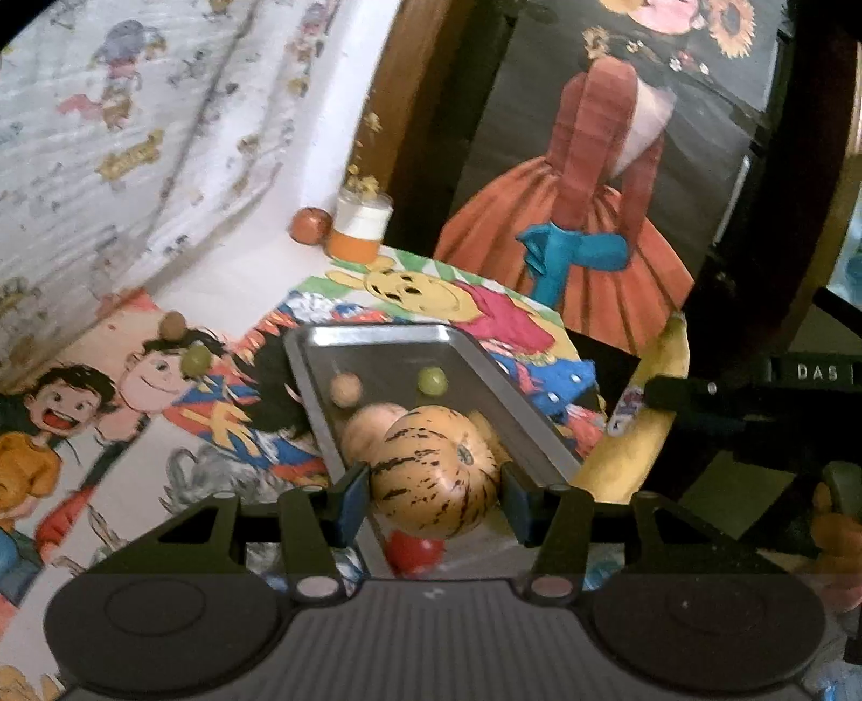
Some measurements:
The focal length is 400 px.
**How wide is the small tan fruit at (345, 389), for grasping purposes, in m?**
Around 0.026 meters, I'd say.

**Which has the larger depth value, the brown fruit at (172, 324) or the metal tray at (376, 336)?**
The metal tray, I'd say.

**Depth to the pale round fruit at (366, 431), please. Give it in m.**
0.237 meters, roughly.

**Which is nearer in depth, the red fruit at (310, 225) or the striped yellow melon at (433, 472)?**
The striped yellow melon sits closer.

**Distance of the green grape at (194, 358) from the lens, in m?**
The camera is 0.275 meters from the green grape at (194, 358).

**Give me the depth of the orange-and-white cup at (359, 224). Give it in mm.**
I'd estimate 540 millimeters.

